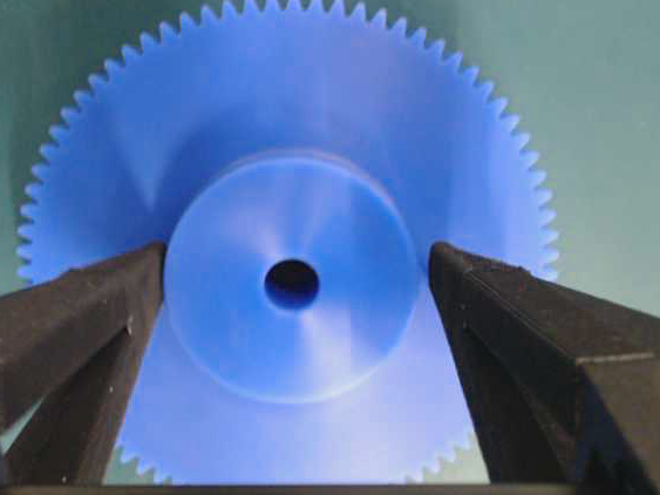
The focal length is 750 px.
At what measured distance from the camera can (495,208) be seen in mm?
171

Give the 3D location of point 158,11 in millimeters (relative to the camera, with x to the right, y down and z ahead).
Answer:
(-40, -55, 172)

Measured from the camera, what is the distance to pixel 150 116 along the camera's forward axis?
0.165m

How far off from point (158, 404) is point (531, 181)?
10.5 cm

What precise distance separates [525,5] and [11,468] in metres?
0.148

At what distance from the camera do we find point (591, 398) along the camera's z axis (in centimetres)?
9.4

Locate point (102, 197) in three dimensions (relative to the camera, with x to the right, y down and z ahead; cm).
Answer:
(-5.2, -1.1, 16.8)

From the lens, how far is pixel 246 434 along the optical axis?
0.187 m

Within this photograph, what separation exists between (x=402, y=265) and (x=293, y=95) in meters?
0.045

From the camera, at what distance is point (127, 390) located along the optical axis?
143mm

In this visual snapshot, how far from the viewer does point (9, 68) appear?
172 millimetres

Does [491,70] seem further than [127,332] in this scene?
Yes

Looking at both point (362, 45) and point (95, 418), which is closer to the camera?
point (95, 418)

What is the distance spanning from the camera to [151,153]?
16.6 centimetres

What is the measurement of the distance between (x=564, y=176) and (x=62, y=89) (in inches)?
4.86

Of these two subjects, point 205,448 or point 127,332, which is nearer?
point 127,332

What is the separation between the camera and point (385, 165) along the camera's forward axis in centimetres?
16.8

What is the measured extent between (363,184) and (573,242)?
0.061 metres

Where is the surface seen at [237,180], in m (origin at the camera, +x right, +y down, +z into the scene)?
(-0.020, -0.015, 0.160)

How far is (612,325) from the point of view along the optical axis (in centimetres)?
11.0
